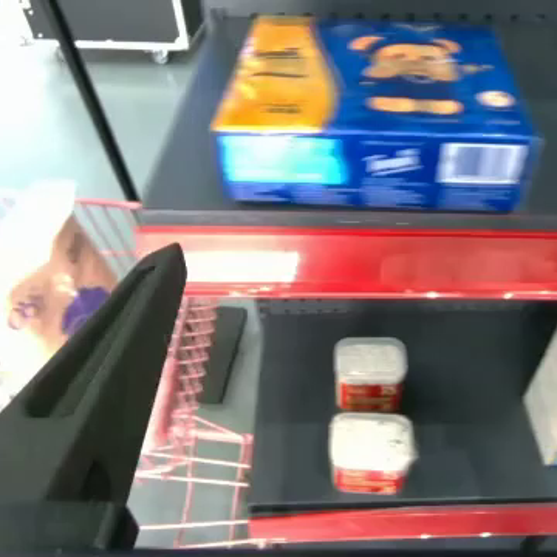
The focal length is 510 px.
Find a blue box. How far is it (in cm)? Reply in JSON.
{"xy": [372, 118], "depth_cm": 25.2}
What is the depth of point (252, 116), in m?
0.252
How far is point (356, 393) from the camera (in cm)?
63.5
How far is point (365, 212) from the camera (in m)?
0.270
